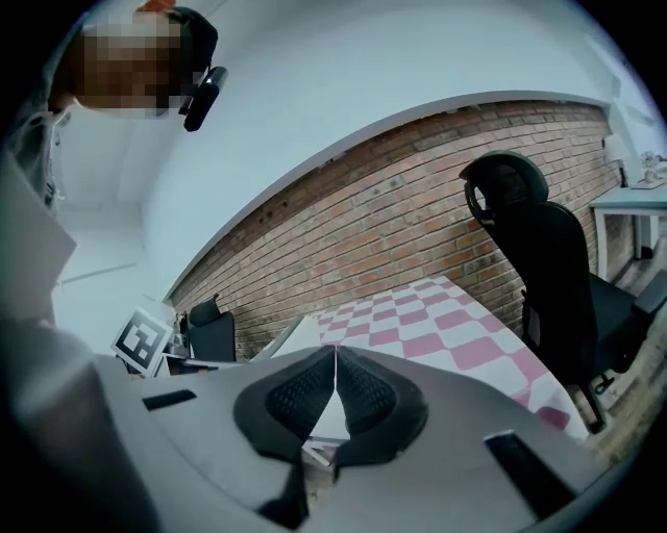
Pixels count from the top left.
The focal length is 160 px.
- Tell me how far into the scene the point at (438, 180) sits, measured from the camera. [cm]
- 56.2cm, roughly.
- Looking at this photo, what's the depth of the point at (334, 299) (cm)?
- Close to 81.6cm.
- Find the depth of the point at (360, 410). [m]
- Its depth is about 0.072m.
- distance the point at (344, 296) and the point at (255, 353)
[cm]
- roughly 97.3cm
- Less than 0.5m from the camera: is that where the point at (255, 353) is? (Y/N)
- N
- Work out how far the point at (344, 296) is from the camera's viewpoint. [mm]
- I'd say 795mm.
